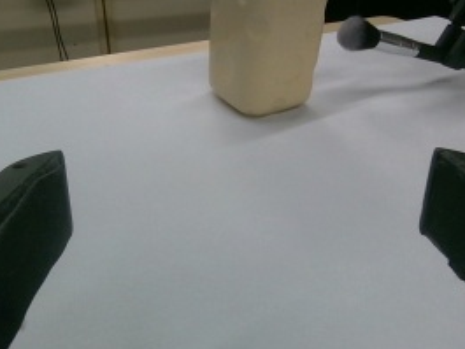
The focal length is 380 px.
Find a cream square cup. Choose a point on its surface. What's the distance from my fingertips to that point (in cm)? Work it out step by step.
Where the fingertips would meet: at (240, 165), depth: about 11.4 cm
Cream square cup: at (265, 23), depth: about 29.6 cm
Ahead = object depth - fingertip depth = 29.6 - 11.4 = 18.2 cm
Right of the fingertips: about 3.5 cm
Down from the fingertips: about -9.8 cm
Total distance = sqrt(ahead^2 + right^2 + down^2) = sqrt(18.2^2 + 3.5^2 + (-9.8)^2) = 21.0 cm
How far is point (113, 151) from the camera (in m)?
0.298
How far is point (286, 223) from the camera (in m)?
0.235
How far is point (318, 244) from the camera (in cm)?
22.1
